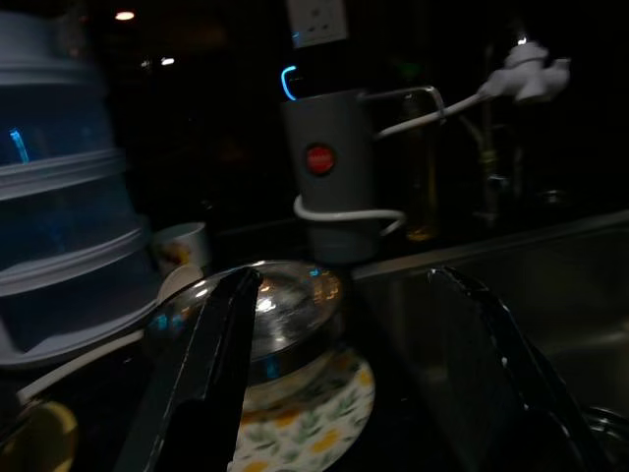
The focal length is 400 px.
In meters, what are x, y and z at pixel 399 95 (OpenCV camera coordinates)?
(0.121, -0.199, 0.582)

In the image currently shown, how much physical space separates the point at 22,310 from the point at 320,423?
1.273 feet

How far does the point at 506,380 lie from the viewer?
0.067m

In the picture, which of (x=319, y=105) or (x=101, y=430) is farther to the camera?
(x=319, y=105)

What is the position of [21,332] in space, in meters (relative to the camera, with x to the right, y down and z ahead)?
(-0.342, 0.116, 0.463)

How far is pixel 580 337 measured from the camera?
2.148 feet

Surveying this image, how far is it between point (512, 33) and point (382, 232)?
316mm

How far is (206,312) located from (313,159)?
0.485 metres

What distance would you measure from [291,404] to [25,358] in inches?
13.20

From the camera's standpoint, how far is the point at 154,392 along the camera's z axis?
0.066 meters

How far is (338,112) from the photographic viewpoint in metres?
0.527

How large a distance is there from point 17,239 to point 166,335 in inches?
11.97

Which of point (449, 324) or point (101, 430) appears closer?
point (449, 324)

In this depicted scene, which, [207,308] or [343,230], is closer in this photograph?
[207,308]

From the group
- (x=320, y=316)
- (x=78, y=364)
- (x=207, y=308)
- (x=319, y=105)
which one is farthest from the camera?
(x=319, y=105)

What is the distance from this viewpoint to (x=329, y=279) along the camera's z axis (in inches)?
14.68

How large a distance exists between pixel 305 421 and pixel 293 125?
1.253 ft

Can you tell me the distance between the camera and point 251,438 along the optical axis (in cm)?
30.5

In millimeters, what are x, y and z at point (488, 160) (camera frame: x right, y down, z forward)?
(276, -115, 639)

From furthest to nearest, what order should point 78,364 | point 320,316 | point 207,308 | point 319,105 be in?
1. point 319,105
2. point 78,364
3. point 320,316
4. point 207,308

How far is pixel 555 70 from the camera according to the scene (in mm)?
456

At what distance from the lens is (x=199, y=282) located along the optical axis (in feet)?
1.320

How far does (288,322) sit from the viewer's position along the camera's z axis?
0.365 meters
